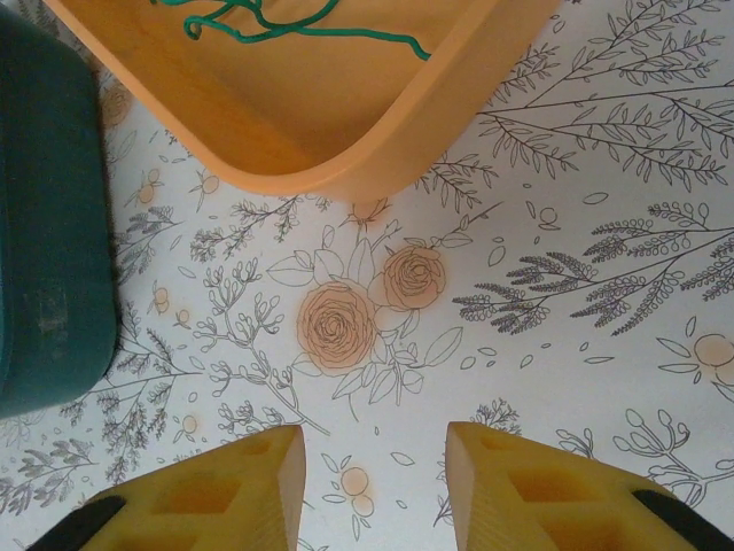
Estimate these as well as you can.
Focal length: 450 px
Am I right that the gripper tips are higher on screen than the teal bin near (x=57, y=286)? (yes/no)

no

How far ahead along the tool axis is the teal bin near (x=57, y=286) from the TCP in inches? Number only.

5

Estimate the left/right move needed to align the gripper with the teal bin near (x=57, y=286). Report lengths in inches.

6 to the left

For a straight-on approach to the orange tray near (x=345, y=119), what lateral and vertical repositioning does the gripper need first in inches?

0 to the left / 2 up

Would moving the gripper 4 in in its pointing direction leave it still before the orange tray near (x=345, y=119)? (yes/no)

yes

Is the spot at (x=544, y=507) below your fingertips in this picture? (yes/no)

yes

